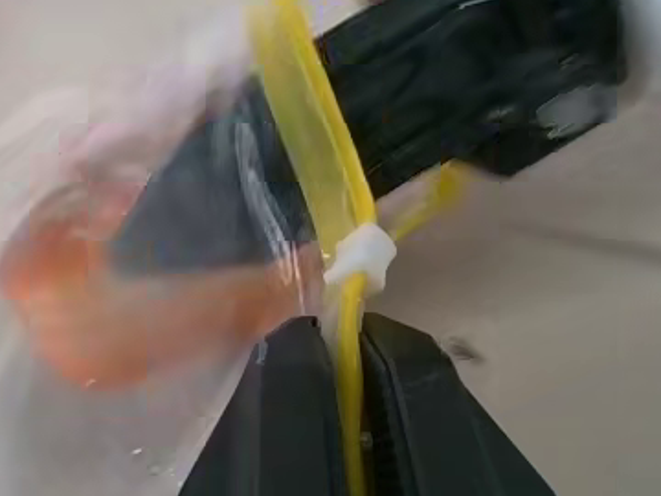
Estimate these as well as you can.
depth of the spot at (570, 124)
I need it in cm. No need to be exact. 15 cm
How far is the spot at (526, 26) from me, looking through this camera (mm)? 124 mm
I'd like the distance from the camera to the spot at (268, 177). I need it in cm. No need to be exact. 13 cm
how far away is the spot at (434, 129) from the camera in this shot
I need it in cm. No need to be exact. 13 cm
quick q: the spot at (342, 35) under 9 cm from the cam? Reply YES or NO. NO
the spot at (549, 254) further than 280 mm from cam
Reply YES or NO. NO
